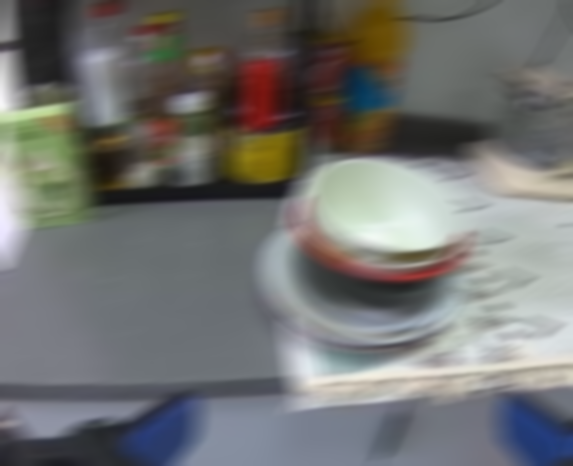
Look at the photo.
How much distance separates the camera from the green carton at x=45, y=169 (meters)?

0.534

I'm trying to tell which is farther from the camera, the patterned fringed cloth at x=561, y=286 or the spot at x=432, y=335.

patterned fringed cloth at x=561, y=286

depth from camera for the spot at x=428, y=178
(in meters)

0.467

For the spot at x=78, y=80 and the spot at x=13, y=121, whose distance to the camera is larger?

spot at x=78, y=80

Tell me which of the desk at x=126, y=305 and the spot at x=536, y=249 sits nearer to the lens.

desk at x=126, y=305

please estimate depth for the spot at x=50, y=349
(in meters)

0.431

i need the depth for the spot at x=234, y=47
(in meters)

0.706

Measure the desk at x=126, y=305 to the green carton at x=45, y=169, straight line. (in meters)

0.217

